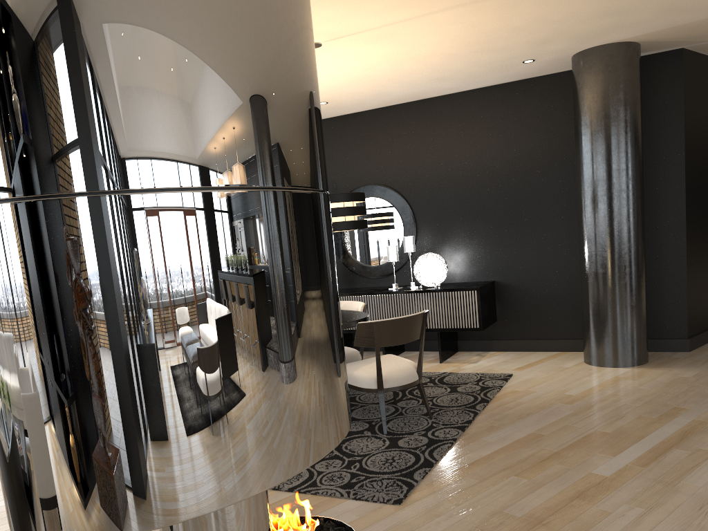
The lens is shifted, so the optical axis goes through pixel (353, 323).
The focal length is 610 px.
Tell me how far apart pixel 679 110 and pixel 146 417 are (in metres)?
5.86

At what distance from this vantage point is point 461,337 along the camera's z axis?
22.1 ft

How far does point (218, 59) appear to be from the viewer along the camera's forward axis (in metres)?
1.10

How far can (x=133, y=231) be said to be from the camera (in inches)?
40.5

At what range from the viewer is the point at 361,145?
22.6ft

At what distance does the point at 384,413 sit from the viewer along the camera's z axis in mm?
4188

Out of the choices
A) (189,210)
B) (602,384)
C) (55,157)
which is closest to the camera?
(55,157)

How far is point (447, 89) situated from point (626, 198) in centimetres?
211

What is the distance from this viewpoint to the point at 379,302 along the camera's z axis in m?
6.45

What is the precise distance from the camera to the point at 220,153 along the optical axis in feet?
3.66

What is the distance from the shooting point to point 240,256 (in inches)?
45.4

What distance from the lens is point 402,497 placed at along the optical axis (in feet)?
10.4

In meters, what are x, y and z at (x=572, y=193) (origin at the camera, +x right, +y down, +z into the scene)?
(2.14, -1.27, 5.98)

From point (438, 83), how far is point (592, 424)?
356 centimetres

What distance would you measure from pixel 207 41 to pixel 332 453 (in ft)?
10.2

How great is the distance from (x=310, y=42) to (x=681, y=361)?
202 inches

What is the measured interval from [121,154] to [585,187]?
198 inches

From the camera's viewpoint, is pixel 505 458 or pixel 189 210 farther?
pixel 505 458

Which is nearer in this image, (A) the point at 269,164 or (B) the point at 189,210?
(B) the point at 189,210

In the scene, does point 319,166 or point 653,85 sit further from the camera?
point 653,85

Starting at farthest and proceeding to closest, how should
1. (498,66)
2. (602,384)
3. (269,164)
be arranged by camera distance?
(498,66), (602,384), (269,164)

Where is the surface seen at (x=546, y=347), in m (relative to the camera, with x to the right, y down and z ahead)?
(1.99, 0.24, 6.32)

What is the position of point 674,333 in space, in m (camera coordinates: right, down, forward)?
(3.04, 0.09, 5.79)
